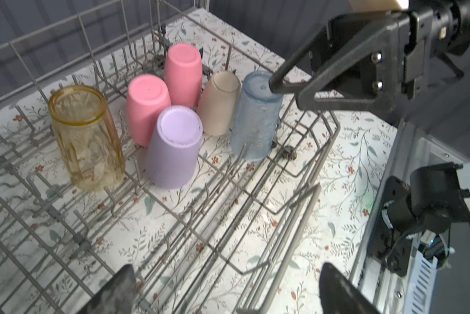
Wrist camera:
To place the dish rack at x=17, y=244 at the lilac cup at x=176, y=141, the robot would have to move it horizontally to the right in the image.
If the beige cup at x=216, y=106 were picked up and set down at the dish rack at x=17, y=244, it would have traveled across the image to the left.
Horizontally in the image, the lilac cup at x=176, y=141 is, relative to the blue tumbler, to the left.
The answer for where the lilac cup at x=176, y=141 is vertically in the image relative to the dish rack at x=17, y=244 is up.
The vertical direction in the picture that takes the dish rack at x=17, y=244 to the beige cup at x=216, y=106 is up.
